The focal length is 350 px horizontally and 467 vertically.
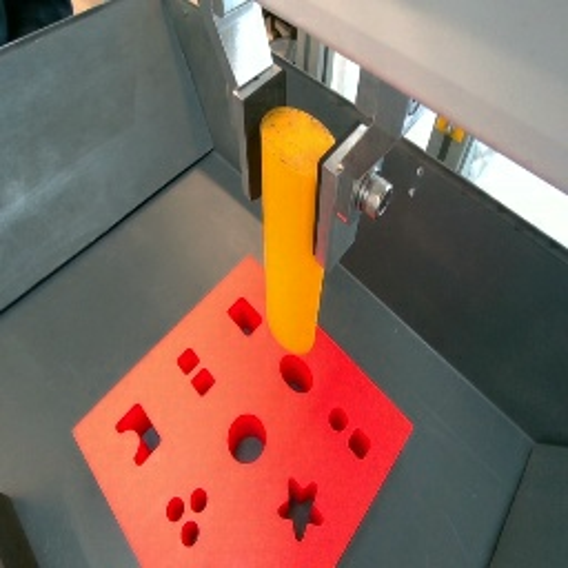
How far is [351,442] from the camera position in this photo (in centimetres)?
33.7

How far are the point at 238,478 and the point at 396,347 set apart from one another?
0.731ft

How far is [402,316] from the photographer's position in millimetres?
431

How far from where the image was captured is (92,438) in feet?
1.030

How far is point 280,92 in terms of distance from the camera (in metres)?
0.137

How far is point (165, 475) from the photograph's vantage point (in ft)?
0.985

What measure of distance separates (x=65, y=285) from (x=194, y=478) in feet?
0.939

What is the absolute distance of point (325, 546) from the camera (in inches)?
10.97

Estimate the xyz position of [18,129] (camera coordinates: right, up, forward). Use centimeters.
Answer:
(-33.2, 14.8, 43.9)

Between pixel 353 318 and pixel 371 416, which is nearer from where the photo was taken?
pixel 371 416

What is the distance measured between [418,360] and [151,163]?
1.407ft

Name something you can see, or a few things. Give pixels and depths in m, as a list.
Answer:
- red block (245,422): 0.340 m

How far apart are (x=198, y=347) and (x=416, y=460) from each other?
0.242m

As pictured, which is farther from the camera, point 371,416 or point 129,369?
point 129,369

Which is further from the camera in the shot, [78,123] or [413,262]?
[78,123]

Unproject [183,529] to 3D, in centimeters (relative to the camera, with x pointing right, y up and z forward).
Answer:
(-7.8, -15.2, 28.3)

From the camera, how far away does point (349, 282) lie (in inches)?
18.05

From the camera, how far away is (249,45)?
12.5cm
